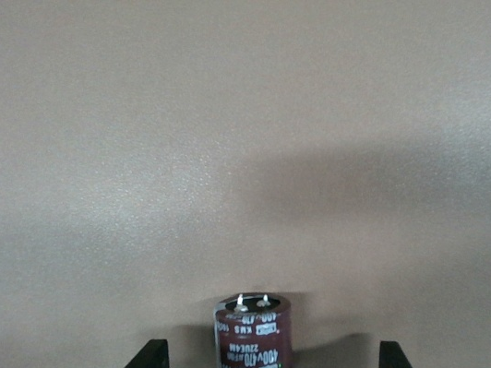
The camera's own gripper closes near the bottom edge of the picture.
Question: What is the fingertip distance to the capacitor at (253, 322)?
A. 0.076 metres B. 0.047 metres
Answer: B

